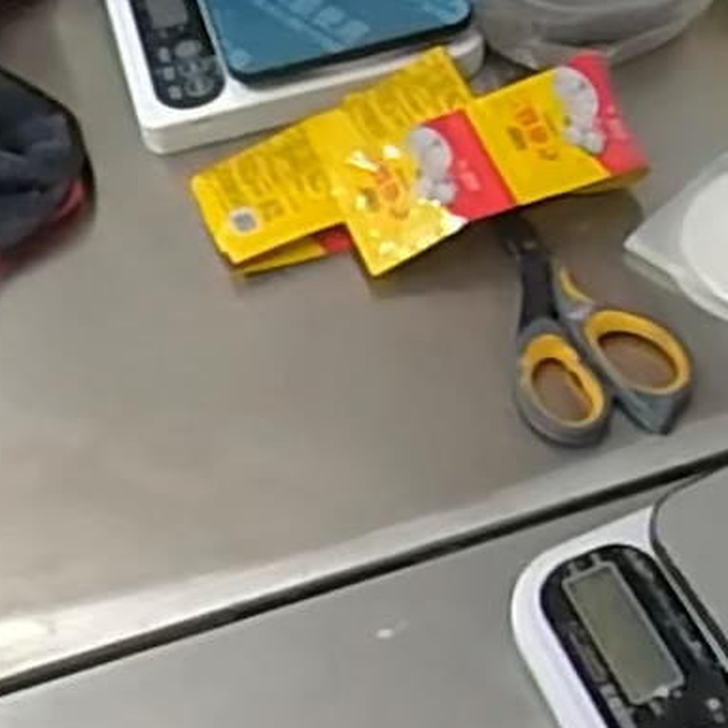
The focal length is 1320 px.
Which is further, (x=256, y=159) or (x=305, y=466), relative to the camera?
(x=256, y=159)

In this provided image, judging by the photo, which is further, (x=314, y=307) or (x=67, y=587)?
(x=314, y=307)

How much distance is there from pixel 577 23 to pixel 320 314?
7.49 inches

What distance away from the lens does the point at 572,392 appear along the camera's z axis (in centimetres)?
54.3

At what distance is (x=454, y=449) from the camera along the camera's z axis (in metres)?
0.538

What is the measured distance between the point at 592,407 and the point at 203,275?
0.198m

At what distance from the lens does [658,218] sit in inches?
23.29

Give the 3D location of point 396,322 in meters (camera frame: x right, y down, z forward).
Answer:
(0.014, -0.019, 0.591)

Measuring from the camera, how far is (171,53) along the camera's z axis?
667 mm

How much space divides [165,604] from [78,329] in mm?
158

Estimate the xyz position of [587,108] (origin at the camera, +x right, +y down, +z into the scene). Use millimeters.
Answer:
(101, -116, 597)

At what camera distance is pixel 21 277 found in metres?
0.622

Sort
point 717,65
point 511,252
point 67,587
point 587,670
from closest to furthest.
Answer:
point 587,670 → point 67,587 → point 511,252 → point 717,65

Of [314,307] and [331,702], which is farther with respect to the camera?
[314,307]

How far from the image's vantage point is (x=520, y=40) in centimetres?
64.2

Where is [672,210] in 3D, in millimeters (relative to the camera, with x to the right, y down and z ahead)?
(140, -70, 595)

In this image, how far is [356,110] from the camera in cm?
62.9

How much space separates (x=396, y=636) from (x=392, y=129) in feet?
0.789

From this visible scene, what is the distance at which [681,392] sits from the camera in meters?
0.531

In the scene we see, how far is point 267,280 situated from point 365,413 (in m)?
0.091

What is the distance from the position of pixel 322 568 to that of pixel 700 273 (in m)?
0.213

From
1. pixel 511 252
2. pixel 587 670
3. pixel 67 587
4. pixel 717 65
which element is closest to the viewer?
pixel 587 670

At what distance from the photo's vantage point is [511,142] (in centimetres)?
59.9
